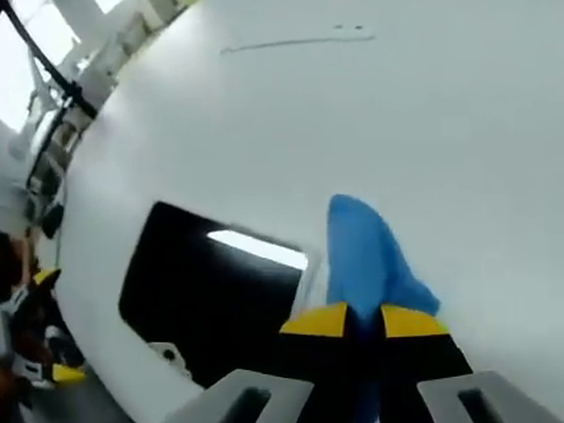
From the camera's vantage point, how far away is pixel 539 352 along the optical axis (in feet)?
0.391

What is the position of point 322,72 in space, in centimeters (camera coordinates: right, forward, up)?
(4.6, 31.8, 17.5)

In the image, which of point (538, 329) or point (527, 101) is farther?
point (527, 101)

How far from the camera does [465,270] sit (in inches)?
6.75

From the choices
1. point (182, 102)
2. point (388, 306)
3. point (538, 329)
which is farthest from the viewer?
point (182, 102)

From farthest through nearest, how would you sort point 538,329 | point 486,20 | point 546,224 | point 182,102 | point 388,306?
point 182,102
point 486,20
point 546,224
point 538,329
point 388,306

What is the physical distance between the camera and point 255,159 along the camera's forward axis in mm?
301

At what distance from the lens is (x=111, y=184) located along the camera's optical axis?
43.3 cm

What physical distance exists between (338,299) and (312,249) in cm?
11.8

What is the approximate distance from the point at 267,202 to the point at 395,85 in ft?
0.614

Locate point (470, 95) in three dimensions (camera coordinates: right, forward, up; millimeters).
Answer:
(190, 220, 118)

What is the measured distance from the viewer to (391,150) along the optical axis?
0.774ft

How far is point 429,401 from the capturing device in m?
0.049

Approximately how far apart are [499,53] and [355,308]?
34.5cm

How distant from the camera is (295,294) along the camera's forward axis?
0.217 metres

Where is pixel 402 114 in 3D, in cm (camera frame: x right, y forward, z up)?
(11.7, 24.5, 9.7)

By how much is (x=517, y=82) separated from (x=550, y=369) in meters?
0.293

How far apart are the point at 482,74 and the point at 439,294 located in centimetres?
24.4

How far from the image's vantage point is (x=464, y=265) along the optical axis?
173 mm

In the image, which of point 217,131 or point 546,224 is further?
point 217,131

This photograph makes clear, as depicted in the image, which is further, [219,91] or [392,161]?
[219,91]

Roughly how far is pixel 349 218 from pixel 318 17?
1.368ft

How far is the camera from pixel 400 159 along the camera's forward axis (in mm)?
229
